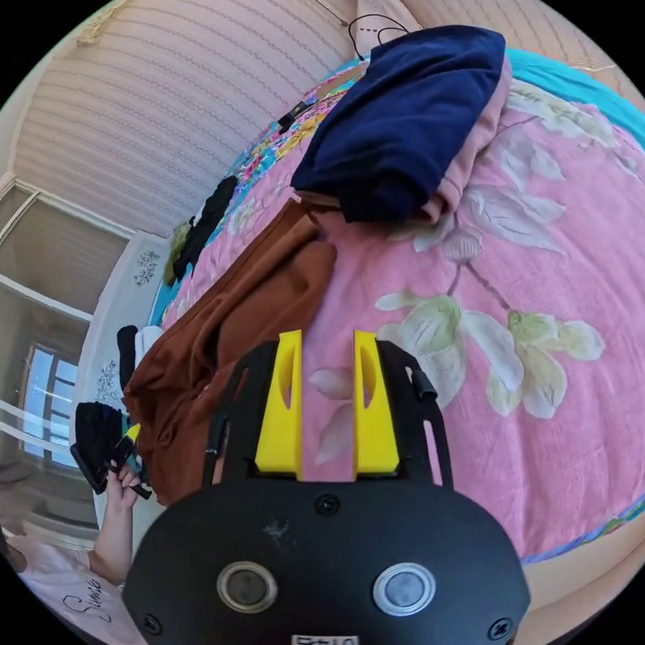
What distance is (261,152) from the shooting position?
74.5 cm

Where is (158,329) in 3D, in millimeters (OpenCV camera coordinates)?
(-622, 18, 700)

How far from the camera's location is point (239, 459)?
5.7 centimetres

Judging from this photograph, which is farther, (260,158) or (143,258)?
(143,258)

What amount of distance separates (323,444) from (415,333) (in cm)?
10.7

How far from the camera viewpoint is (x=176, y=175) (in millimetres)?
1193

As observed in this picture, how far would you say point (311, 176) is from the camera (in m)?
0.213

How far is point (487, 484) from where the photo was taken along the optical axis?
0.250ft

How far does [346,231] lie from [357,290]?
78 millimetres

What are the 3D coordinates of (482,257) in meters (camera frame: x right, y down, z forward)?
(0.103, -0.043, 0.116)

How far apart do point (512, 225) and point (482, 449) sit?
0.143 m

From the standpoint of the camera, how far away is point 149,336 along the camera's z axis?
0.663m

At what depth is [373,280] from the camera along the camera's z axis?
173mm

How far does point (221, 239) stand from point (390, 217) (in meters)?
0.539

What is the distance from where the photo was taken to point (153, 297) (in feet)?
4.413

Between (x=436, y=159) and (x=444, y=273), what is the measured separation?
0.242 ft

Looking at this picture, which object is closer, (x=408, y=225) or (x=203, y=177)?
(x=408, y=225)

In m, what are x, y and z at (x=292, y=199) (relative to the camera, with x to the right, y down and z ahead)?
(-0.046, -0.187, 0.303)

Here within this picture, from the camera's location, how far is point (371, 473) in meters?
0.055

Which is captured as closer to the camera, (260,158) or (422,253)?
(422,253)

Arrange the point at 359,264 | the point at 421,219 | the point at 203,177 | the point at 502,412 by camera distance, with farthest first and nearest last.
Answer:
the point at 203,177 → the point at 359,264 → the point at 421,219 → the point at 502,412

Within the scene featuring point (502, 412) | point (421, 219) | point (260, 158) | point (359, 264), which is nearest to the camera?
point (502, 412)

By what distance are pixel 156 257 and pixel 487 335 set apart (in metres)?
2.071
